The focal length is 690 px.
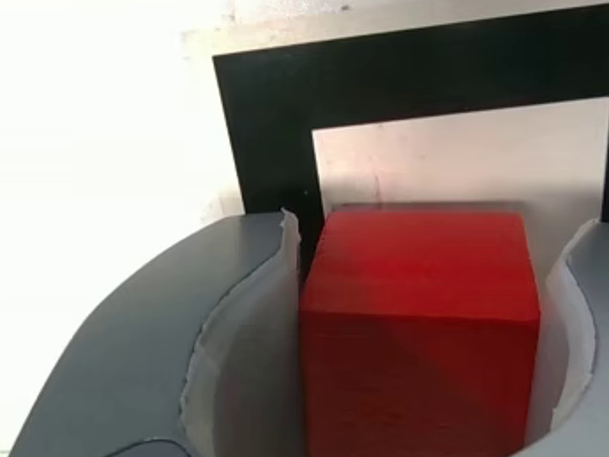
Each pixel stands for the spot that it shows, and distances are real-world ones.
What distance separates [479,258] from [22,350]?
128 millimetres

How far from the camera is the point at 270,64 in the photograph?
144 mm

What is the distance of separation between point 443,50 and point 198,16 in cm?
4.9

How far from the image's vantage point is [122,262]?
0.170m

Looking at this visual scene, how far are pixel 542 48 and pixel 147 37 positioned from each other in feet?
0.259

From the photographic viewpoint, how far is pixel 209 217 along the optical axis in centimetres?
16.2

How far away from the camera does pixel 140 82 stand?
5.82 inches

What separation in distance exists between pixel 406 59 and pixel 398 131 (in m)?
0.015

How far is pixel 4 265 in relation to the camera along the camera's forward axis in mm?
173

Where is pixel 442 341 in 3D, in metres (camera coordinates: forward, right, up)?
(0.114, 0.023, -0.019)

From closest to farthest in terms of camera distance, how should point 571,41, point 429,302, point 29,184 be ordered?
point 429,302
point 571,41
point 29,184

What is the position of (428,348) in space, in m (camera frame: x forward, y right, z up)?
(0.115, 0.021, -0.020)

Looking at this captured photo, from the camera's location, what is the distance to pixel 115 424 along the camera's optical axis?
7.7 cm

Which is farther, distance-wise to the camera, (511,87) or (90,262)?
(90,262)

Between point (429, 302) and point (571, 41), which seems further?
point (571, 41)

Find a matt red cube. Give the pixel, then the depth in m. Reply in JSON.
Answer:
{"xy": [421, 339], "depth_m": 0.115}

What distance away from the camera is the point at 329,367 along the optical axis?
0.119 metres

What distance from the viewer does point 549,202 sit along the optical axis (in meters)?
0.153
